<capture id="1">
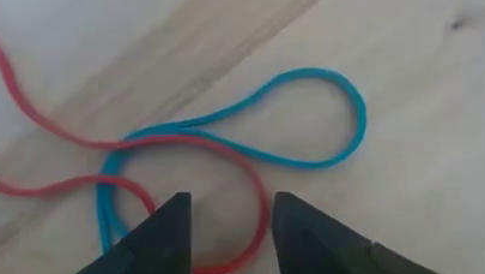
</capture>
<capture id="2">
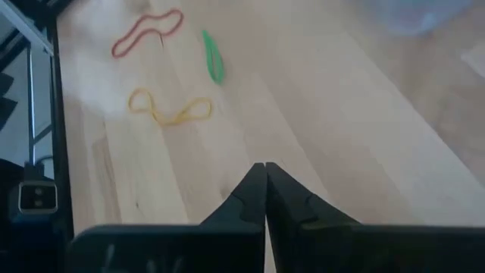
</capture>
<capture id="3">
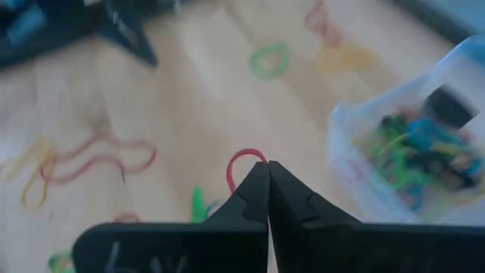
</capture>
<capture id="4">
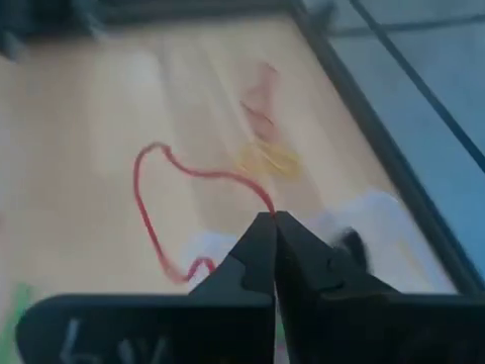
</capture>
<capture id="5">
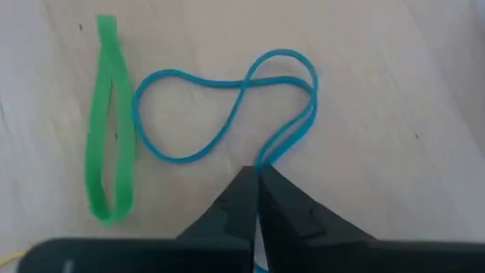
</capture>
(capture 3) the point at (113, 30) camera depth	8.1 inches
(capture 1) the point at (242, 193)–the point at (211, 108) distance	1.0 inches
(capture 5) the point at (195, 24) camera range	4.2 inches
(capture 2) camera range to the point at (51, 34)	20.7 inches
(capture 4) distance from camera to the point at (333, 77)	19.2 inches
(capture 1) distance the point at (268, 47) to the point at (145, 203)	2.1 inches
